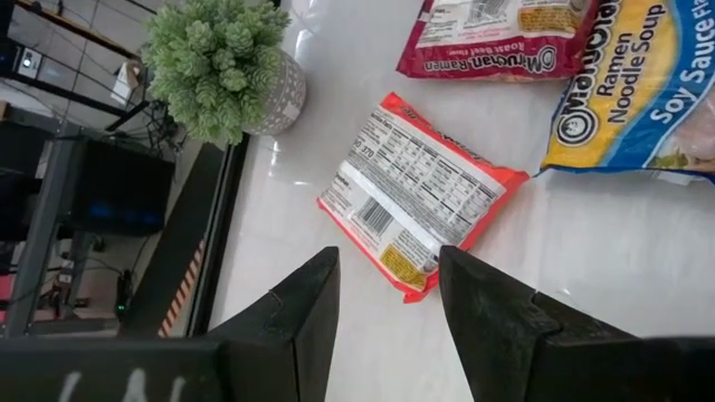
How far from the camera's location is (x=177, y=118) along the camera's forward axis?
12.42 inches

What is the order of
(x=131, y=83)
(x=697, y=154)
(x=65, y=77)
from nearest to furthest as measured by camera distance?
(x=697, y=154) → (x=65, y=77) → (x=131, y=83)

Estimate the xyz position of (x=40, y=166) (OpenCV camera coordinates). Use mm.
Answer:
(-1747, -202, 1953)

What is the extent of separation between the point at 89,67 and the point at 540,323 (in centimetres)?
351.7

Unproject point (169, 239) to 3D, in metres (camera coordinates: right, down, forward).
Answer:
(-1.173, 0.218, 2.203)

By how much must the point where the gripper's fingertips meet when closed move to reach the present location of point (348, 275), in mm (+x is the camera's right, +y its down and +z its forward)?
(-21, 43, 204)

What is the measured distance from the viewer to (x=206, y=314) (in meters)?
0.412

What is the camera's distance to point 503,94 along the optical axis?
0.265 meters

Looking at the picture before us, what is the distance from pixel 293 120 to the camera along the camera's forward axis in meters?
0.379

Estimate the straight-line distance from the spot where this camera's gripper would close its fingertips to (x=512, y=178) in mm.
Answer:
147

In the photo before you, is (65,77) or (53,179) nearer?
(53,179)

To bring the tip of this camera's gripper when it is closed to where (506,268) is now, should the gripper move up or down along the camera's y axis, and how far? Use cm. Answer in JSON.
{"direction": "down", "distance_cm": 2.4}

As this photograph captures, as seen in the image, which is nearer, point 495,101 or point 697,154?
point 697,154

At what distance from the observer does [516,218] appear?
24.2cm

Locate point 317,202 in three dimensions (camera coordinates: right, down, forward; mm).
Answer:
(-38, -1, 321)

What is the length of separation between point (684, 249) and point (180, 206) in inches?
94.05

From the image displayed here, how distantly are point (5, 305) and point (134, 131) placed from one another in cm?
136.6

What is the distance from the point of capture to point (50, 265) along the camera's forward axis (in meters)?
2.390

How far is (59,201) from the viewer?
1.929 meters

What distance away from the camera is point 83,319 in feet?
7.515

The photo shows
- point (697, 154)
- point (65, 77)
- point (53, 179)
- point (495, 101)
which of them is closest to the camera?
point (697, 154)

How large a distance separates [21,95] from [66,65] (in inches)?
21.00

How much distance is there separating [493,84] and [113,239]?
10.252 ft

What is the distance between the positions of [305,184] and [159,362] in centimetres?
33.6

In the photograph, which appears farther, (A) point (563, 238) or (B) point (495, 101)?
(B) point (495, 101)

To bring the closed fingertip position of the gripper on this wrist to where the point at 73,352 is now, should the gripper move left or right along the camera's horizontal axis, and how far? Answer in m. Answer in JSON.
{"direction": "left", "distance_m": 0.038}

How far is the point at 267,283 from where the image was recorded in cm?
37.1
